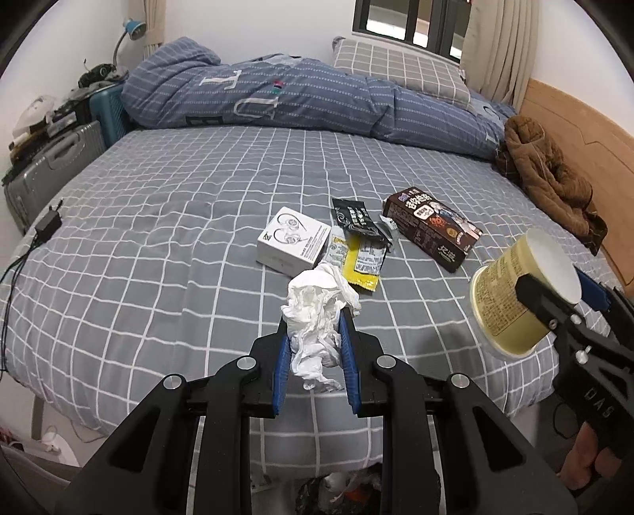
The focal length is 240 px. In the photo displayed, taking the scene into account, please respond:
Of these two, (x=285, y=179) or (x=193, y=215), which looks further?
(x=285, y=179)

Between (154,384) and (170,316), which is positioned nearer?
(154,384)

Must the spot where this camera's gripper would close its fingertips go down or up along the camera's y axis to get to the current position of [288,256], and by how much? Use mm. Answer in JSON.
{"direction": "up", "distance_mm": 39}

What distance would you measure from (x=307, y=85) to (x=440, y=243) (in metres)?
0.67

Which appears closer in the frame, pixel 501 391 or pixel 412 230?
pixel 501 391

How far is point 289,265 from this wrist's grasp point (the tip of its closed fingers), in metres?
0.15

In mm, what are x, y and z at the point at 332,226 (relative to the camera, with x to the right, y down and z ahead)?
(28, -52, 368)

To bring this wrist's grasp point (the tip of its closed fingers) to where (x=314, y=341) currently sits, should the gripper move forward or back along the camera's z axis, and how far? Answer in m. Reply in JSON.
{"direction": "back", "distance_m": 0.032}

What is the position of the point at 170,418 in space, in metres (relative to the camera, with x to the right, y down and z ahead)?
(-0.038, 0.042, 0.046)

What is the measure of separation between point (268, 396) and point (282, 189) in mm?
410

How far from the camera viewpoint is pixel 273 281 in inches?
11.04

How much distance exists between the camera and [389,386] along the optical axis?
6.6 centimetres

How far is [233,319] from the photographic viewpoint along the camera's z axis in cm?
23.3

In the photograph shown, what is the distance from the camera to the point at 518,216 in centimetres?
49.7

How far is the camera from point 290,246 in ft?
0.90

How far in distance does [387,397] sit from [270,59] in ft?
3.27

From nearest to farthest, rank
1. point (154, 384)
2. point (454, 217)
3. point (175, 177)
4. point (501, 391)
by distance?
1. point (154, 384)
2. point (501, 391)
3. point (454, 217)
4. point (175, 177)

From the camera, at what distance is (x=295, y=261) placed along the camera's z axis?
10.73 inches

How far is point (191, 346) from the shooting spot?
7.95 inches

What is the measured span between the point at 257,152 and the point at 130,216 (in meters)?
0.36

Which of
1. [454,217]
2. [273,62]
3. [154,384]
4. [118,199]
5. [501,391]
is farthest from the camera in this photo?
[273,62]

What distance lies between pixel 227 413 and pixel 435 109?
991 millimetres

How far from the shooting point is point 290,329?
0.324ft

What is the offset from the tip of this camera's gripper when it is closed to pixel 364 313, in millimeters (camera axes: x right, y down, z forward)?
(56, 25, 133)

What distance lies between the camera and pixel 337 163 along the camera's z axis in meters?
0.56

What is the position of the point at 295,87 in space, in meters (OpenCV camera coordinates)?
(-0.061, -0.560, 0.646)

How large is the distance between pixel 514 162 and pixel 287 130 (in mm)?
926
